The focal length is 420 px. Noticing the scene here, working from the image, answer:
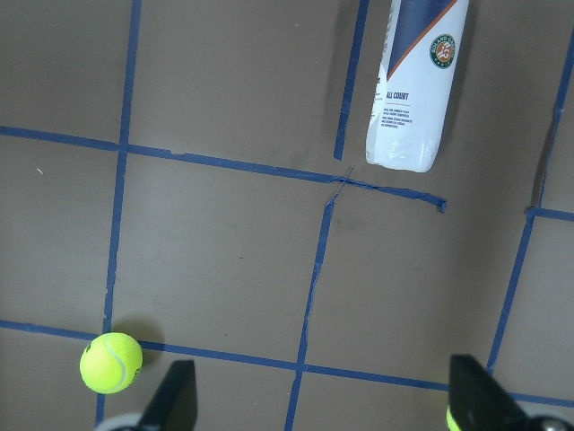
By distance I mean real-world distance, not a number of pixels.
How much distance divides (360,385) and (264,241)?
0.223 meters

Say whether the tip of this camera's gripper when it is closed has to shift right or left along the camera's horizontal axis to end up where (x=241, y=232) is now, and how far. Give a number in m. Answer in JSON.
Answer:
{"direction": "left", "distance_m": 0.067}

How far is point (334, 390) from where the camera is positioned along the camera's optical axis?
52.8 cm

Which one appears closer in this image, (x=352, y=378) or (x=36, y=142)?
(x=36, y=142)

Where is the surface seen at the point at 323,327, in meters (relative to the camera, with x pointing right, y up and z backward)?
(0.043, -0.135, -0.513)

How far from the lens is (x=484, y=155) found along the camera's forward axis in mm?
476

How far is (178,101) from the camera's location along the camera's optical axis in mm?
465

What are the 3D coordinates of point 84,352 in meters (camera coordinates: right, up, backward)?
(-0.229, -0.152, -0.467)

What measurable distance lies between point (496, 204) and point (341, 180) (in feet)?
0.603

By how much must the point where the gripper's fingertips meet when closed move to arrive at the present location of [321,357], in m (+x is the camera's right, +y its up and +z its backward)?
(0.029, -0.118, -0.360)

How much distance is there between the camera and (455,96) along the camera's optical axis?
1.527ft

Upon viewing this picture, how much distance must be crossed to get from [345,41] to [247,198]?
20.5 centimetres

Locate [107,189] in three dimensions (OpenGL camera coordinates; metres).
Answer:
(-0.210, 0.033, -0.482)

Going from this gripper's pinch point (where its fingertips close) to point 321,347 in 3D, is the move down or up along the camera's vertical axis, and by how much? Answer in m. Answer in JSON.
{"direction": "down", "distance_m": 0.103}

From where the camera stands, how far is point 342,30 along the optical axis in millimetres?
453

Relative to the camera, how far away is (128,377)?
46.6cm

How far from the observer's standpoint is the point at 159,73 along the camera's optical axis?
1.509 ft

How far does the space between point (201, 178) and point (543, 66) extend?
0.401 meters

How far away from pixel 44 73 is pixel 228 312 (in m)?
0.343

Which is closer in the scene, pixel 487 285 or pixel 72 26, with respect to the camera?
pixel 72 26

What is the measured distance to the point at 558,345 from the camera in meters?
0.516

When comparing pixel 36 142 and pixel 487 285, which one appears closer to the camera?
pixel 36 142

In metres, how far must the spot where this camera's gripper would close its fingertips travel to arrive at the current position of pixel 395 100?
0.312

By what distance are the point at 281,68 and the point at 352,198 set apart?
16.7 centimetres

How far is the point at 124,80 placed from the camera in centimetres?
46.1
